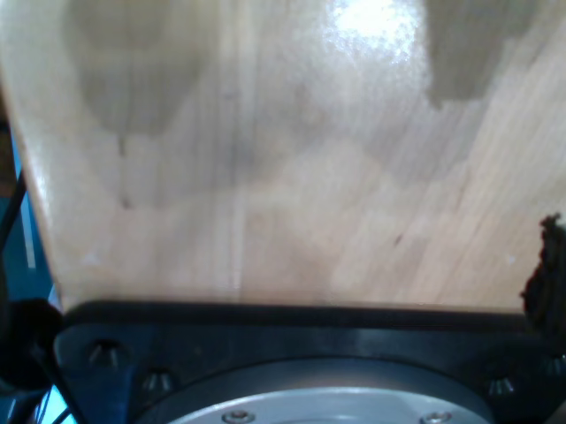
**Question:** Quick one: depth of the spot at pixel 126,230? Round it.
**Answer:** about 0.12 meters

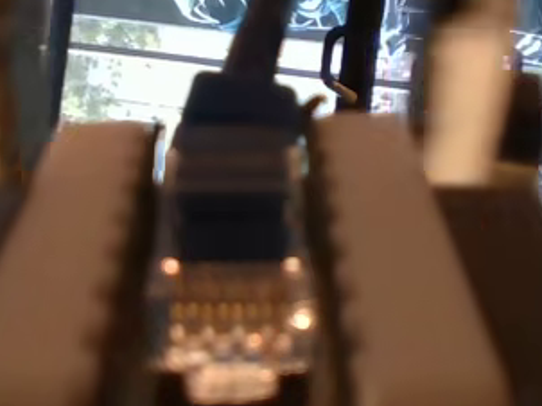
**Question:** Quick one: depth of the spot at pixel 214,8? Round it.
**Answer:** about 3.39 meters

